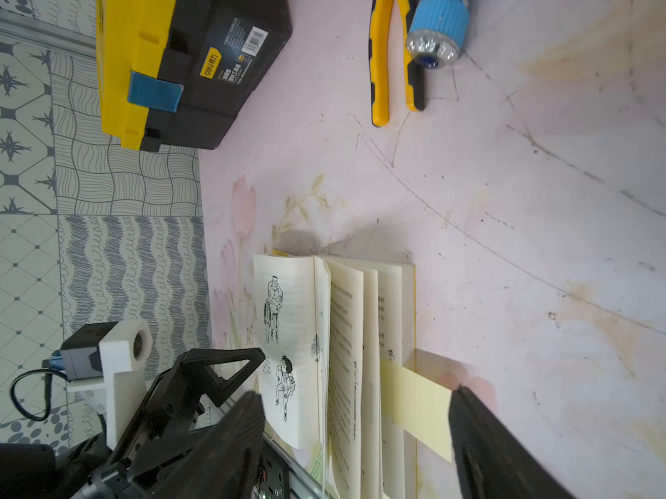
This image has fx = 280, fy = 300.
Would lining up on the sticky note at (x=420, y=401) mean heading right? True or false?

True

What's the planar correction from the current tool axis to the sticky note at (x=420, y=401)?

Right: 53mm; down: 119mm

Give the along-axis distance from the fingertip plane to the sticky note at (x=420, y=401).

87mm

